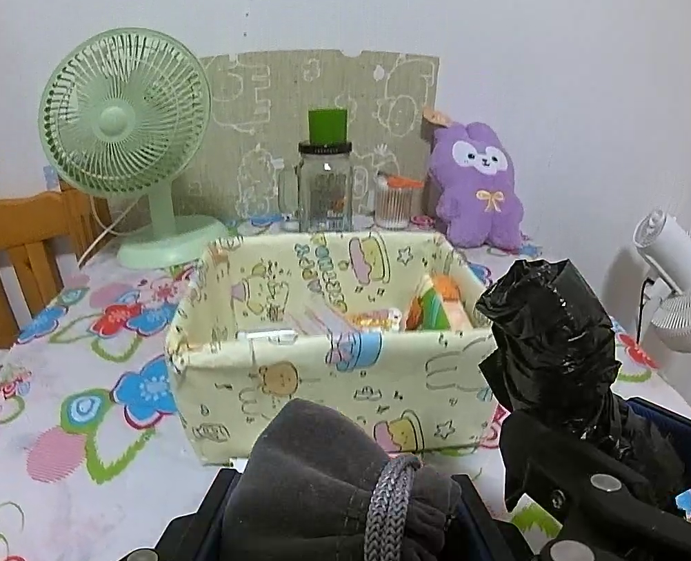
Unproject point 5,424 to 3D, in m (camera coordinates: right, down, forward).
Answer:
(-0.300, 0.107, 0.269)

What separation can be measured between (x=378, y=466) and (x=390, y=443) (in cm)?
16.9

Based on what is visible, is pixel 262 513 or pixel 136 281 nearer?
pixel 262 513

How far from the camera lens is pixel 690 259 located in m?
0.598

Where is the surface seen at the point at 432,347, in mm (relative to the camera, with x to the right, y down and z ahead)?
(46, 35, 219)

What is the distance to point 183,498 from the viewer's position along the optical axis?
22.5 centimetres

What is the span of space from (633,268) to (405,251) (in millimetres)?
765

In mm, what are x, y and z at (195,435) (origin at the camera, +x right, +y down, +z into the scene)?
(-91, 90, 231)

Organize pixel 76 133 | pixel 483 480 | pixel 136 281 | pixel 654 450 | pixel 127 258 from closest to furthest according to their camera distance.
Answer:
pixel 654 450
pixel 483 480
pixel 76 133
pixel 136 281
pixel 127 258

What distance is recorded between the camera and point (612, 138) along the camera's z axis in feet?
2.259

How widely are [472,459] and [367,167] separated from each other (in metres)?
0.538

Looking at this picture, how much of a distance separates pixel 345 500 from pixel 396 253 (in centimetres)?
28.4

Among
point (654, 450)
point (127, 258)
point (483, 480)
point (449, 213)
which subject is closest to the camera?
point (654, 450)

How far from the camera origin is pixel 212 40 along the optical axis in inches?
22.60

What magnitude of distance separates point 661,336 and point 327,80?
0.770 meters

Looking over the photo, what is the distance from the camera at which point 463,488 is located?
0.305 ft

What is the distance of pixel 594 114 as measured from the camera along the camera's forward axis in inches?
26.25

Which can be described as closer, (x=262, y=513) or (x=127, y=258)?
(x=262, y=513)

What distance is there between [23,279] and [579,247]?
3.665 ft

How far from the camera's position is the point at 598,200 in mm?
745

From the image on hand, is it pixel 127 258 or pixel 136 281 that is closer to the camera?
pixel 136 281

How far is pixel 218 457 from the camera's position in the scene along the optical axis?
9.54 inches

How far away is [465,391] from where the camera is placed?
0.239 m
